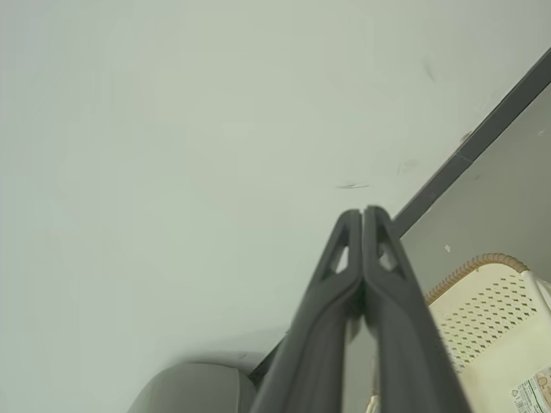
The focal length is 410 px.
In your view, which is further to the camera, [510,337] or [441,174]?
[441,174]

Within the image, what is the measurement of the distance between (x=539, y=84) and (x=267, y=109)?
399 millimetres

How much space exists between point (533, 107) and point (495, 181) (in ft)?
0.392

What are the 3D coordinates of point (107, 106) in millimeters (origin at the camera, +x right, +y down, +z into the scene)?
(-226, -138, 600)

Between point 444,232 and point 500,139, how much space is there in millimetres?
173

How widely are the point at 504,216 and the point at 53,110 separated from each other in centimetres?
64.5

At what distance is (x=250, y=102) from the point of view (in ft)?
1.955

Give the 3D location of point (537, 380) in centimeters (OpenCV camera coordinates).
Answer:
(30.0, 20.2, 42.6)

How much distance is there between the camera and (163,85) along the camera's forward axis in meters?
0.579

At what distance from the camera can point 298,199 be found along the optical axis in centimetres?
75.5

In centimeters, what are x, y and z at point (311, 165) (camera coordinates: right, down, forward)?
(6.3, -7.1, 69.2)

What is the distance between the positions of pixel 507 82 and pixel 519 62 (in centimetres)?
3.3

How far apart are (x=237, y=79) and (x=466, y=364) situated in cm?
49.8

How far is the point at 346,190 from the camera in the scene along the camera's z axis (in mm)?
738

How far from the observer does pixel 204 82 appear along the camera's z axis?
57.4 centimetres

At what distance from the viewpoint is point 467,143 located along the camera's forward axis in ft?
2.105

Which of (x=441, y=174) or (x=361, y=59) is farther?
(x=441, y=174)

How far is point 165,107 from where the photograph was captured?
0.604m

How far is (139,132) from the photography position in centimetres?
62.8

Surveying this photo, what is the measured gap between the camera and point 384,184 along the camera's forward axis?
0.728 metres

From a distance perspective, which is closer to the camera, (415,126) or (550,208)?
(550,208)
